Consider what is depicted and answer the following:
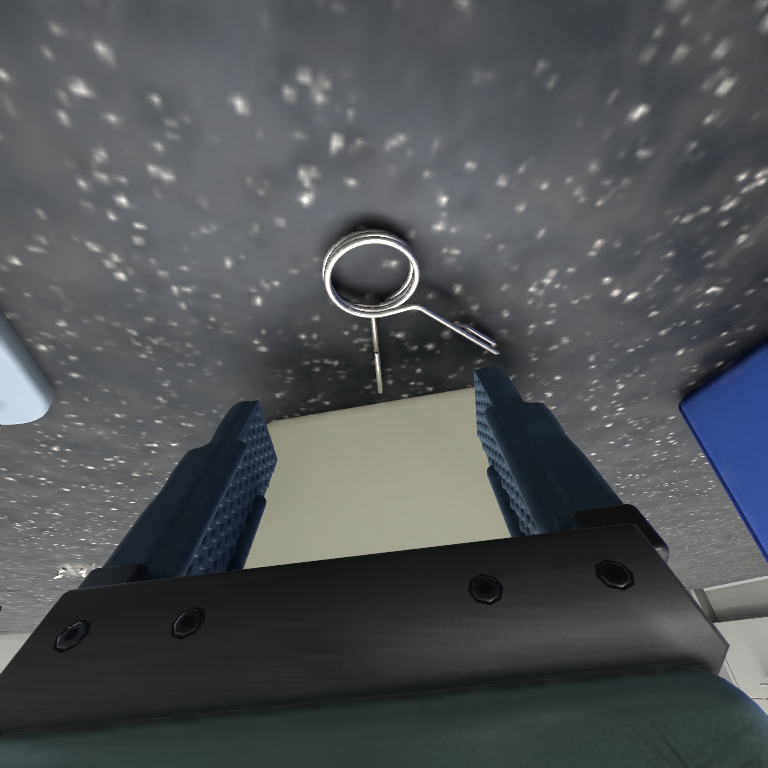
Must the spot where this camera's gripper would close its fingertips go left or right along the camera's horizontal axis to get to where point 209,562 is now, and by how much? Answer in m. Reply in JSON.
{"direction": "left", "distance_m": 0.038}

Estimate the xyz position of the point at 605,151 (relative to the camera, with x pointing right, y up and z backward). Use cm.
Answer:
(11.4, 11.9, -20.6)

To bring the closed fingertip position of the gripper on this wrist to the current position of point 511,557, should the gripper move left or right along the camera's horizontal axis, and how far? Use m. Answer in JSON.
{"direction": "right", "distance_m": 0.024}

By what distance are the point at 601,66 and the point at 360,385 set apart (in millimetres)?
259

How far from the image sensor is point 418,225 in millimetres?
233

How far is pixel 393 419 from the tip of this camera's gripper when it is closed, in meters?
0.21

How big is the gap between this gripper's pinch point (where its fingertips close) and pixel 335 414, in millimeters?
234

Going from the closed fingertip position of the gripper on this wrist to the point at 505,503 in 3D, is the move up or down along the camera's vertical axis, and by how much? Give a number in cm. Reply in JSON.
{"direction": "down", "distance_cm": 2.2}

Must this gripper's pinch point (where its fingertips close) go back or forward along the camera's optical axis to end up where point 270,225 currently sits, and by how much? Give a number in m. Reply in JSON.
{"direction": "forward", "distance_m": 0.073}

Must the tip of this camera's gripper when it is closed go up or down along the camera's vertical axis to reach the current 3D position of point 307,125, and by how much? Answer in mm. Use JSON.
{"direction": "up", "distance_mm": 132}

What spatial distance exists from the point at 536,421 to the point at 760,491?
36.1cm

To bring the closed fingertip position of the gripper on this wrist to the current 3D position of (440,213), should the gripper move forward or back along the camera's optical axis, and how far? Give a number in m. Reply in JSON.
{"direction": "forward", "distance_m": 0.075}

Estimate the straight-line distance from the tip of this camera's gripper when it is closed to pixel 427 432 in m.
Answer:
0.20

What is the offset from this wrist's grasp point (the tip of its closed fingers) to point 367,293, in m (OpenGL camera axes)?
(-0.006, 0.074, -0.119)

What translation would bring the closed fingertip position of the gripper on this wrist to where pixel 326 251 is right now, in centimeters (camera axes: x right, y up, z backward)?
(-3.0, 9.3, -9.0)

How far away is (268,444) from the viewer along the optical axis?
15.2 centimetres

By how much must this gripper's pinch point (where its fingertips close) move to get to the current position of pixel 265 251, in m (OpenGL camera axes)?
(-0.066, 0.092, -0.087)

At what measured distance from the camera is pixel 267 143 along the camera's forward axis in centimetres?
19.1

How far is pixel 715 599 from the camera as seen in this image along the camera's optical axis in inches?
78.56

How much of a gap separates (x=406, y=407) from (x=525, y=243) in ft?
0.58
